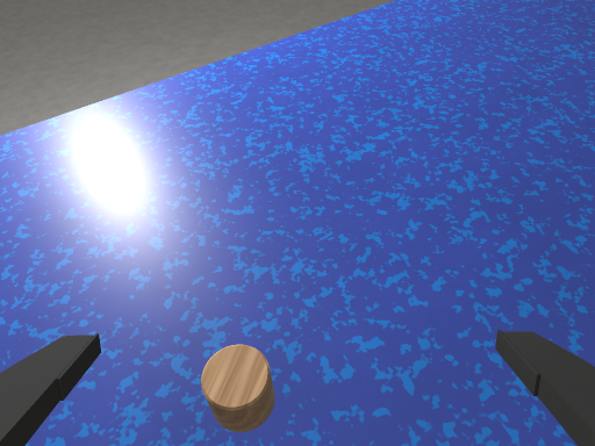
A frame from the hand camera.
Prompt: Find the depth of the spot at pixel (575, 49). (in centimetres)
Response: 47.2 centimeters

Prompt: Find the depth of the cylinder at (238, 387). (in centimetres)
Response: 20.1 centimeters

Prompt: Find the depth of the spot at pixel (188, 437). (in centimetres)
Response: 21.5 centimeters

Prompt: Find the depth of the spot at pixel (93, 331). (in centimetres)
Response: 25.8 centimeters

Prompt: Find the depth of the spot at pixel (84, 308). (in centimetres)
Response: 27.0 centimeters

